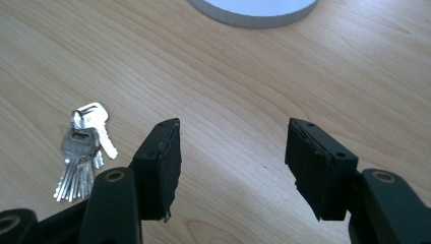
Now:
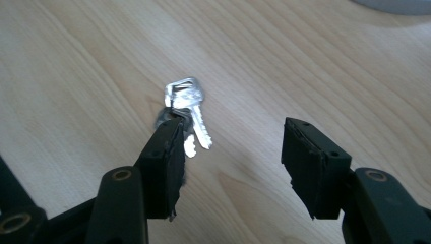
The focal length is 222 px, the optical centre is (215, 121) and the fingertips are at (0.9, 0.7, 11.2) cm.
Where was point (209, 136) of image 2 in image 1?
[114, 147]
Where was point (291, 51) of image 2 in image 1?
[180, 68]
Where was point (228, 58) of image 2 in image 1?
[128, 82]
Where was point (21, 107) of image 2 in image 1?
out of view
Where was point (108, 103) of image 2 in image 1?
[21, 136]
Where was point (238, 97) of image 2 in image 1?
[138, 111]
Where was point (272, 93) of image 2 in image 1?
[168, 103]
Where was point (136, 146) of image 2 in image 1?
[49, 169]
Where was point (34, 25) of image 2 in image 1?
out of view
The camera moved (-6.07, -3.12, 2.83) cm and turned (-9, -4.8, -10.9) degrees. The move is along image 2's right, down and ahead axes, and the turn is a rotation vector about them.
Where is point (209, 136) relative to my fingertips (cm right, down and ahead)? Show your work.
In image 1: (114, 147)
Lens distortion: small
Corrected for the turn = (114, 147) rotated by (9, 4.8, 10.9) degrees = (136, 95)
Parallax in x = 136 - 209 = -73 px
Pixels from centre = 136 - 215 = -79 px
Depth = (focal length * move right - pixels from centre * move ahead) / parallax = (222 * (-6.07) - (-79) * 2.83) / (-73) = (-1347.54 - (-223.57)) / (-73) = -1123.97 / (-73) = 15.4 cm
Right of the camera = (x - centre x) * depth / focal length = (209 - 215) * 15.4 / 222 = -0.4 cm
Down from the camera = (y - centre y) * depth / focal length = (136 - 121) * 15.4 / 222 = 1.0 cm
From the fingertips = (right, down, depth) - fingertips = (-0.4, 1.0, 15.4) - (0.9, 0.7, 11.2) = (-1.3, 0.3, 4.2) cm
Between the fingers? no
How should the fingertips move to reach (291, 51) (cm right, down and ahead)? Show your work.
In image 1: (180, 68)
Lens distortion: small
Corrected for the turn = (180, 68) rotated by (9, 4.8, 10.9) degrees = (212, 26)
Parallax in x = 212 - 291 = -79 px
Pixels from centre = 212 - 215 = -3 px
Depth = (focal length * move right - pixels from centre * move ahead) / parallax = (222 * (-6.07) - (-3) * 2.83) / (-79) = (-1347.54 - (-8.49)) / (-79) = -1339.05 / (-79) = 16.9 cm
Right of the camera = (x - centre x) * depth / focal length = (291 - 215) * 16.9 / 222 = 5.8 cm
Down from the camera = (y - centre y) * depth / focal length = (51 - 121) * 16.9 / 222 = -5.3 cm
From the fingertips = (right, down, depth) - fingertips = (5.8, -5.3, 16.9) - (0.9, 0.7, 11.2) = (4.9, -6.0, 5.7) cm
Between the fingers? no
